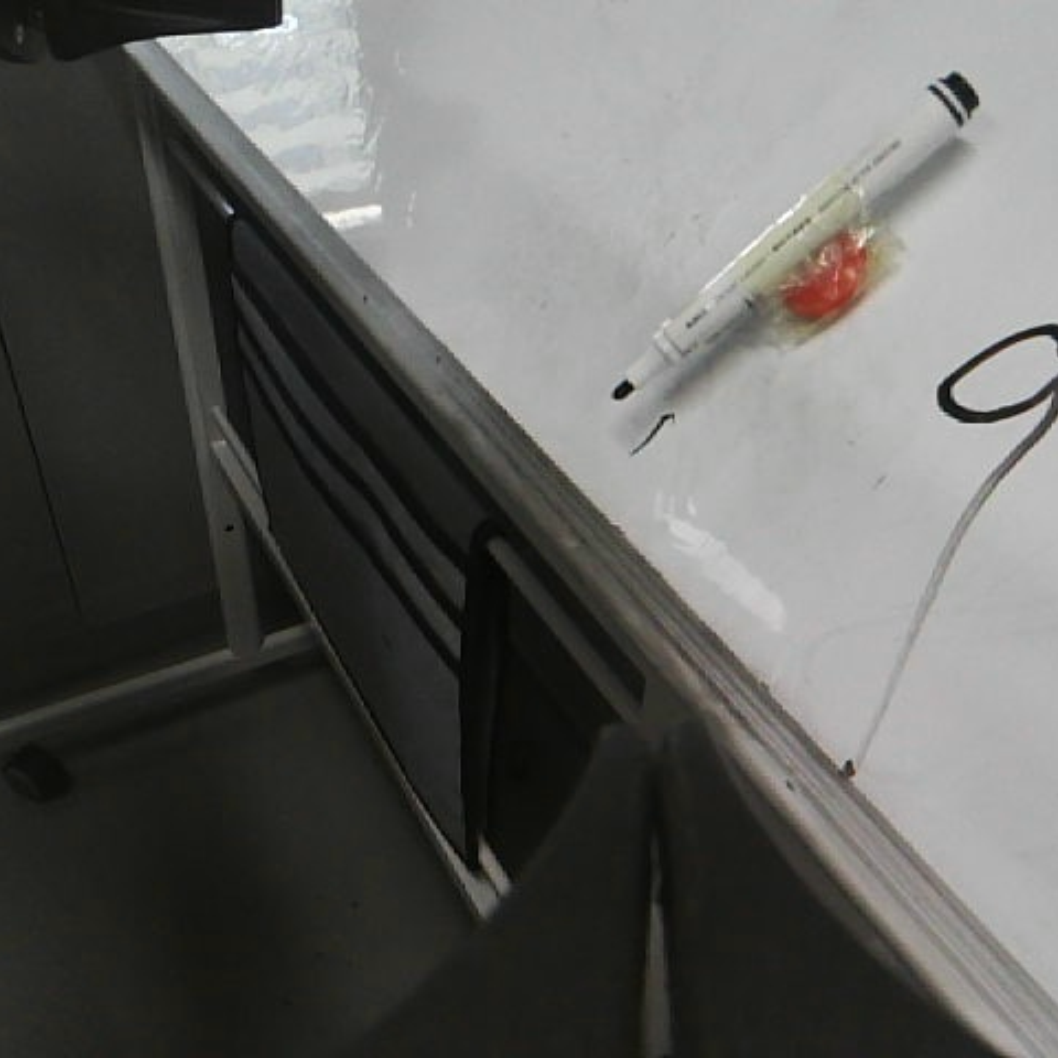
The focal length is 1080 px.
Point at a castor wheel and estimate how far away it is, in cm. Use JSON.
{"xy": [36, 772], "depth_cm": 119.1}
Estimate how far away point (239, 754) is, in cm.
126.8
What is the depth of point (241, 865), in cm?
116.0
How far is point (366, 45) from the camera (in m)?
0.546
